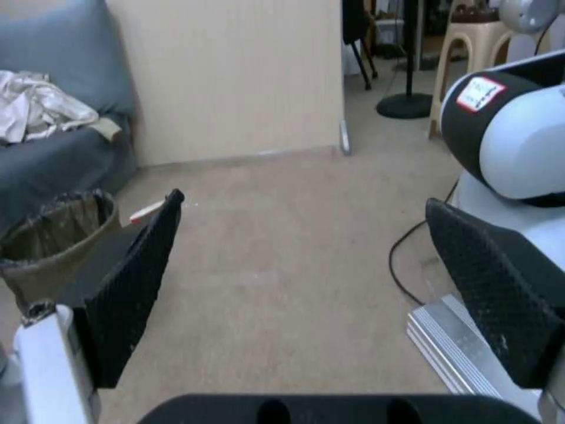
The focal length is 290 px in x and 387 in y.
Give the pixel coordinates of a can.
[52, 241]
